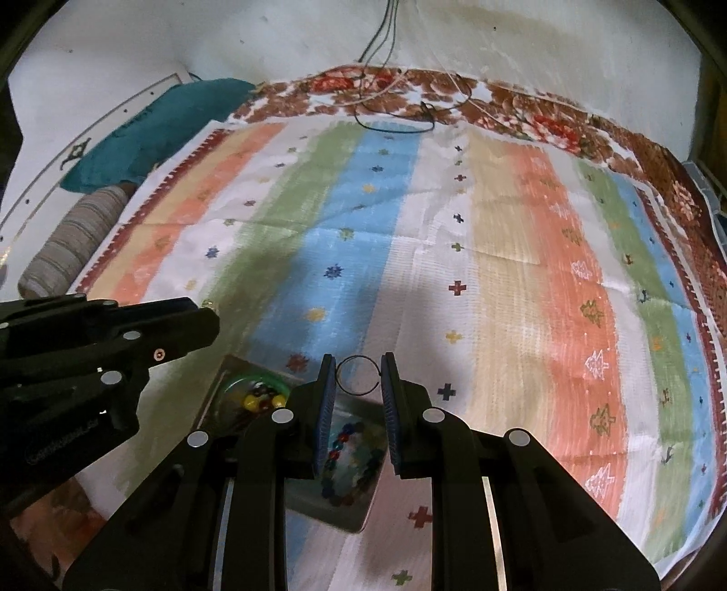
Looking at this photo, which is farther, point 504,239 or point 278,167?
point 278,167

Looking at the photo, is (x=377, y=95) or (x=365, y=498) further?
(x=377, y=95)

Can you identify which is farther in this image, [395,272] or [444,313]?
[395,272]

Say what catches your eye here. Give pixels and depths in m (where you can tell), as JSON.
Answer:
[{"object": "thin dark wire ring", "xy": [358, 374]}, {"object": "striped roll", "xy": [73, 240]}, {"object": "teal fabric", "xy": [150, 132], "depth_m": 0.517}, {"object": "green bangle", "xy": [255, 382]}]

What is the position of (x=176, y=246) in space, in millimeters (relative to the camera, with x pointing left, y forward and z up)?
(300, 375, 81)

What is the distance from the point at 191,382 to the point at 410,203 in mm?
361

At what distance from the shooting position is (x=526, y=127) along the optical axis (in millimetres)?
540

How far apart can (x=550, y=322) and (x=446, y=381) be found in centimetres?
14.6

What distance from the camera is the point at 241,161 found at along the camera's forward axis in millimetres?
514

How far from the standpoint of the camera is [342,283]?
0.316 meters

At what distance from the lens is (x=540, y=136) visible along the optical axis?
526 mm

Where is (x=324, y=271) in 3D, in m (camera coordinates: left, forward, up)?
(0.046, 0.328, 0.031)

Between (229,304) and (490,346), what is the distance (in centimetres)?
29.3

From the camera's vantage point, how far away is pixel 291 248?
0.353 metres

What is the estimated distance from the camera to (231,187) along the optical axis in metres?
0.456

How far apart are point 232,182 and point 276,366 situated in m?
0.391

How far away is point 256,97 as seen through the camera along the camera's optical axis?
2.374 feet

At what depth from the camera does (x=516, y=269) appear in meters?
0.304
